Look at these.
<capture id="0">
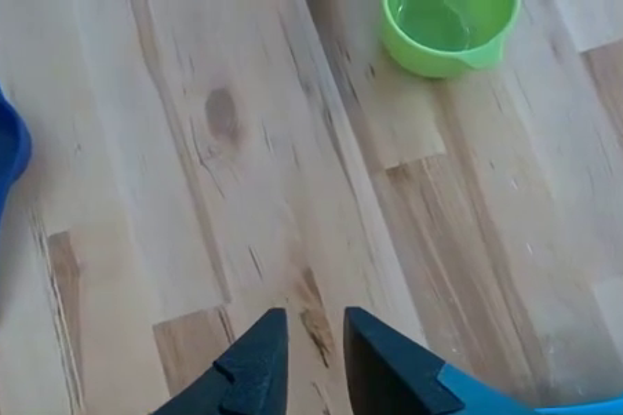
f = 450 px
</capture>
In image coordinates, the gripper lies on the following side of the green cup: left.
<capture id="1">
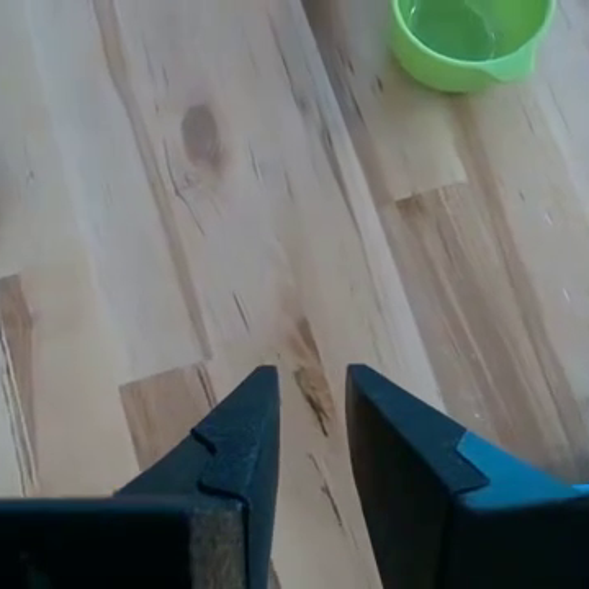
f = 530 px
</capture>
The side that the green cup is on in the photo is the right.
